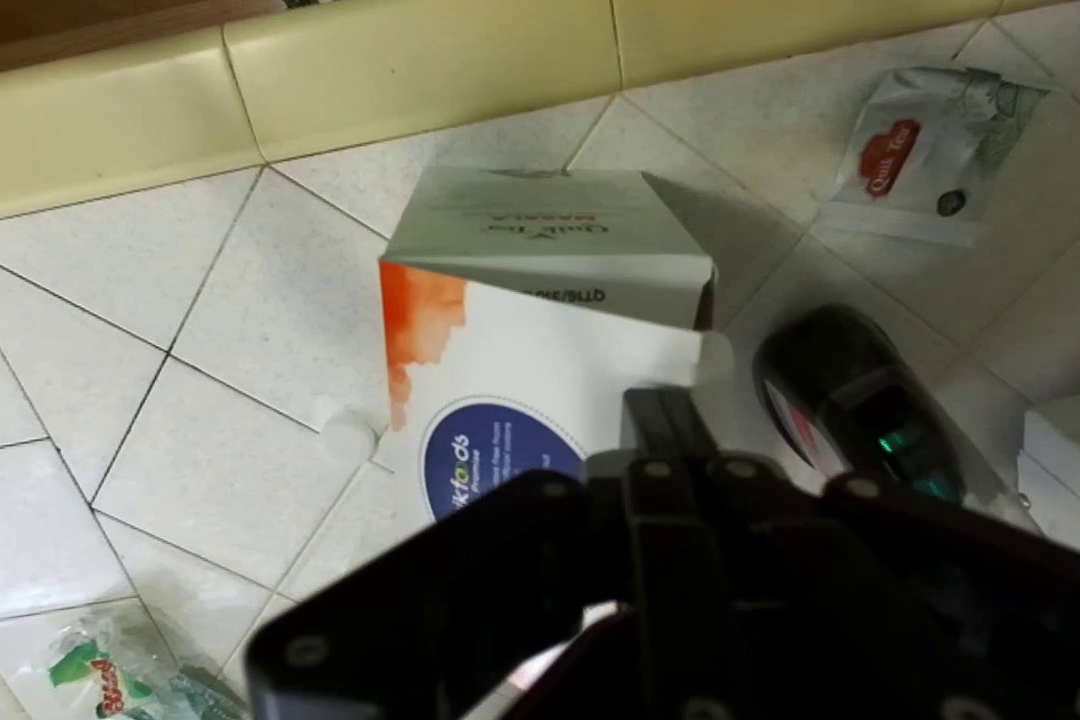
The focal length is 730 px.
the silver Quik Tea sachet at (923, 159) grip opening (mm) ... 64
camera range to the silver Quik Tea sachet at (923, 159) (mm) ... 315
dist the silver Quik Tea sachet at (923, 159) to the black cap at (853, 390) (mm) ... 111
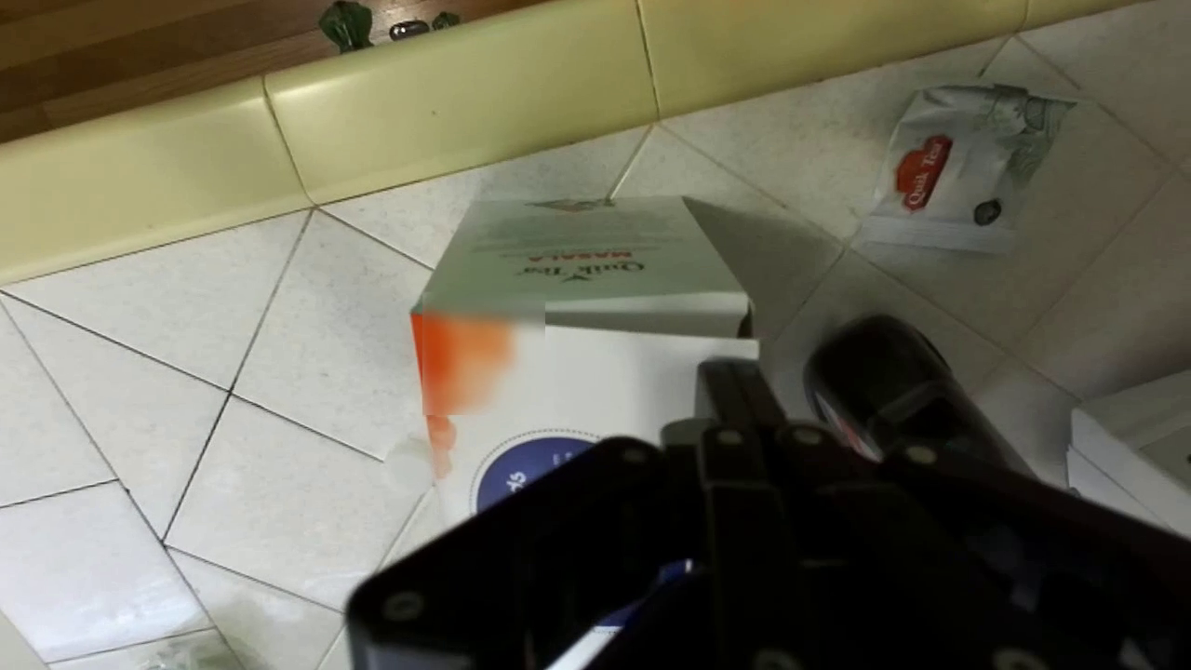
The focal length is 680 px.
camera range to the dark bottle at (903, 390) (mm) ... 271
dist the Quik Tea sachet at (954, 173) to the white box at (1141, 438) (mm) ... 146
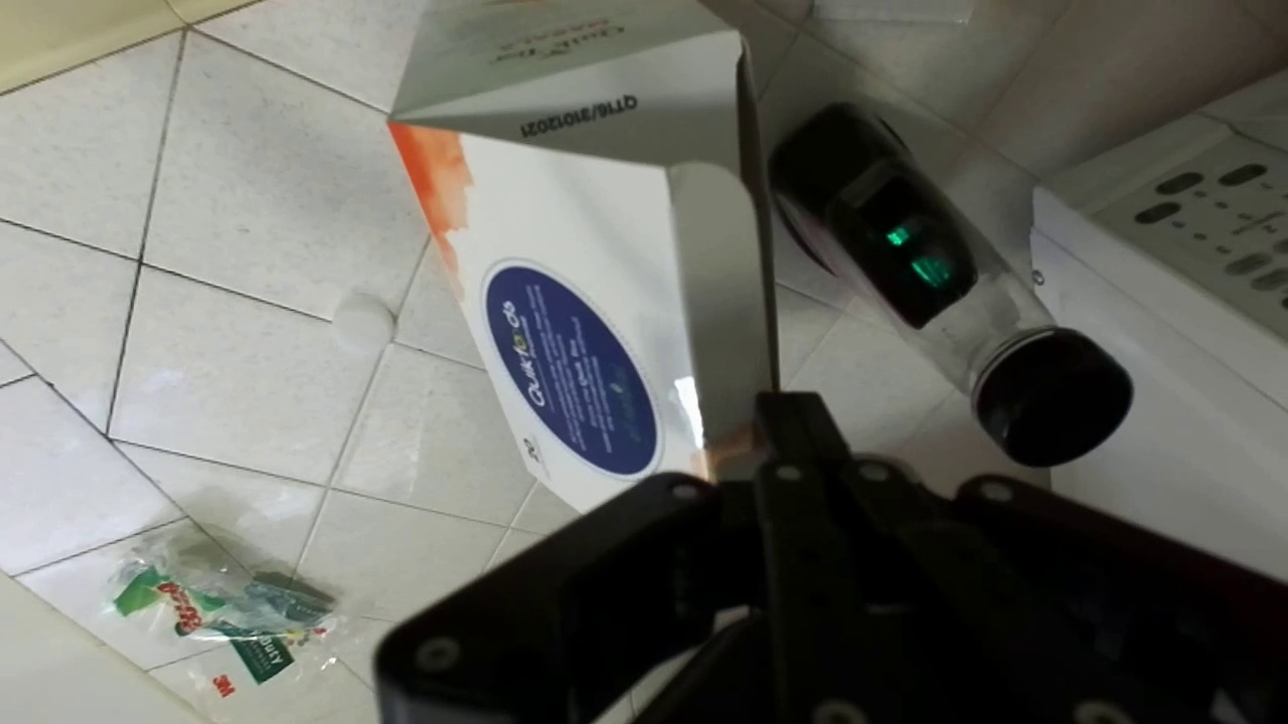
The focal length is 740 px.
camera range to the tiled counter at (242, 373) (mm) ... 368
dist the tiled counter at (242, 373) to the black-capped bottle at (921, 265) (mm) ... 321
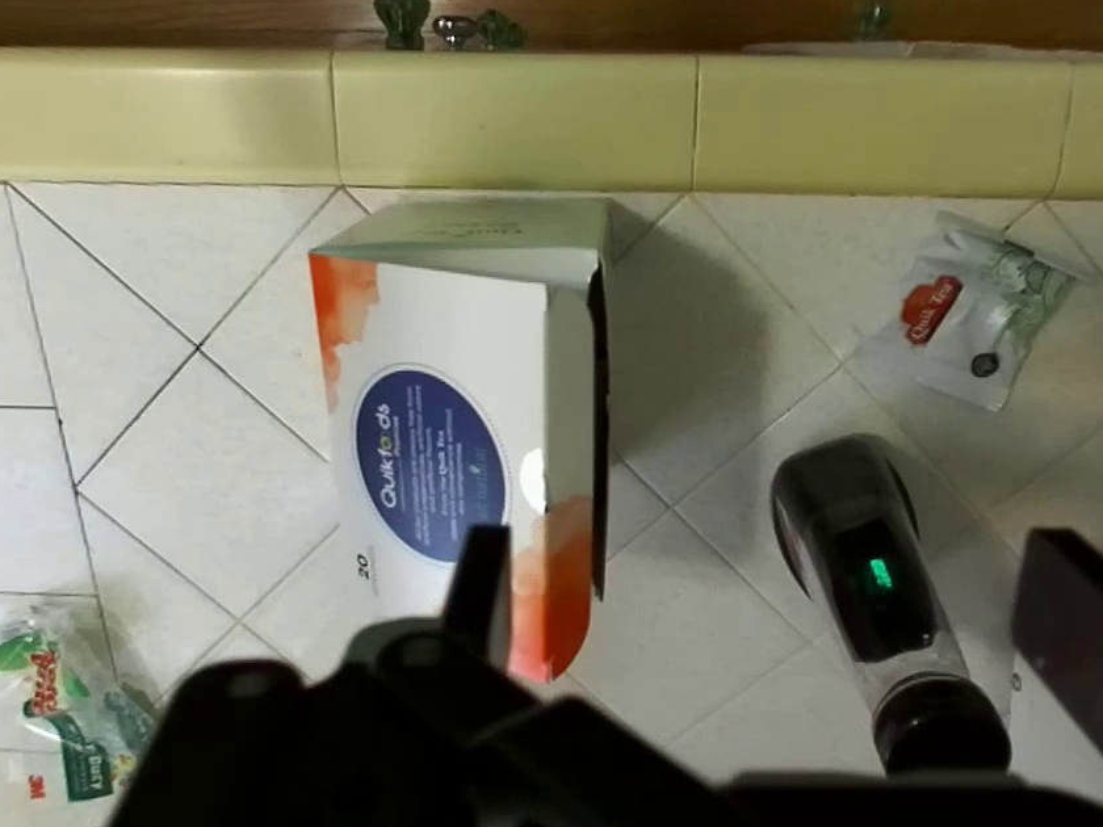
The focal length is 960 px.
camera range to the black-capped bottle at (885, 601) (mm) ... 370
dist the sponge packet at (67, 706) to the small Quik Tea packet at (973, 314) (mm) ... 495
